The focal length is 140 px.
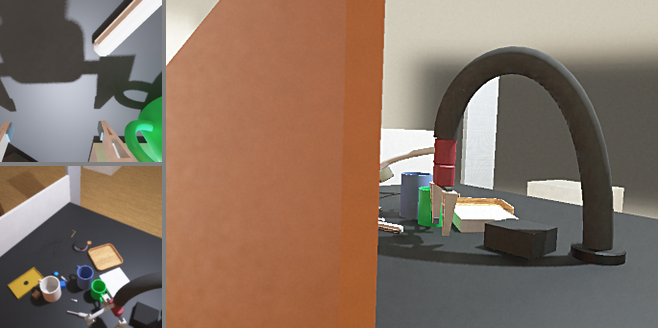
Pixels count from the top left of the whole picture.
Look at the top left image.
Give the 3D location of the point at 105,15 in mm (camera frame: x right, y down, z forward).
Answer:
(18, -50, 107)

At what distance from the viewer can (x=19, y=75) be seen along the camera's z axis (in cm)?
12.3

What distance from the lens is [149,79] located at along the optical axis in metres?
0.14

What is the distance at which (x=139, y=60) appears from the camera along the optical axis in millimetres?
131

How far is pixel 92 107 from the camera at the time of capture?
0.505 feet

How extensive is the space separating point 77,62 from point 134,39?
0.05 metres

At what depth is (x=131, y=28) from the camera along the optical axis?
0.10 meters

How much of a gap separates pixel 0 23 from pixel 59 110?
0.10 meters

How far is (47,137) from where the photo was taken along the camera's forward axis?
0.563 feet

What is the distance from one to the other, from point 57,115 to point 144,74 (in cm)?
10.1

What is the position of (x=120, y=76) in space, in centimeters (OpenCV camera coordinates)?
(3.8, -0.5, 13.8)

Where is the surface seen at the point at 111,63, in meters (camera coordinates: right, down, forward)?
(0.028, -0.016, 0.129)

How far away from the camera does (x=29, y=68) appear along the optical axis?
12.1 cm

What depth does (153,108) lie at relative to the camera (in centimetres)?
15.4

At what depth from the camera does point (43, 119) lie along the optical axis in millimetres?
155
